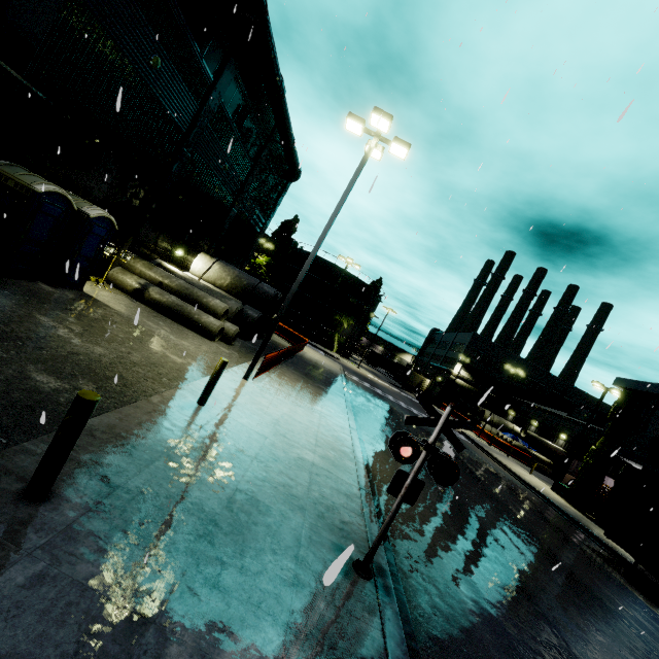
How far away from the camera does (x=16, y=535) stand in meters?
2.99

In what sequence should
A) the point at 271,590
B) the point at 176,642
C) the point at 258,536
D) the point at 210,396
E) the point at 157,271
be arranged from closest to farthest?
the point at 176,642, the point at 271,590, the point at 258,536, the point at 210,396, the point at 157,271

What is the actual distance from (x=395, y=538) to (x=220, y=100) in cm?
2028

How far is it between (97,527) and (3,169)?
10644 mm

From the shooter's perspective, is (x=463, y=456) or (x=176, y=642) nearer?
(x=176, y=642)

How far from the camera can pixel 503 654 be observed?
17.5 feet

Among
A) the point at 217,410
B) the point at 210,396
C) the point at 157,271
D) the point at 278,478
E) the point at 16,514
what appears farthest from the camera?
the point at 157,271

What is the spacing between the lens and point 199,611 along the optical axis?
10.5 ft

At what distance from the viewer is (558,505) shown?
2189cm

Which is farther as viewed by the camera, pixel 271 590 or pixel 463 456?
pixel 463 456

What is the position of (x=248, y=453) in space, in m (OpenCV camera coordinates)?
(-1.64, 2.52, 6.68)

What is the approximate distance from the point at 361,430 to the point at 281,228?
4474 centimetres

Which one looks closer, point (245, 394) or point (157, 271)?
point (245, 394)

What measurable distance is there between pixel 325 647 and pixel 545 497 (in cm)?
2519

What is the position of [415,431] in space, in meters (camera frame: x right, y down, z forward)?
(5.68, 6.77, 21.77)

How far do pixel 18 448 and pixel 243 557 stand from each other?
2990 millimetres

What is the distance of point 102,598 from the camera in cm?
287

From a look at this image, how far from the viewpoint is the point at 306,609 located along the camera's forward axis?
386 centimetres

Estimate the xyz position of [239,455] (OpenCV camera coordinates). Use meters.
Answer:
(-1.75, 2.46, 6.41)

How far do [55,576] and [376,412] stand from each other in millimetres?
19285

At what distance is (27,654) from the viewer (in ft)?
7.56

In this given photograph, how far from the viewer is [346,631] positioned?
151 inches

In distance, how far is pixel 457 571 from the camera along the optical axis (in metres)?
7.09
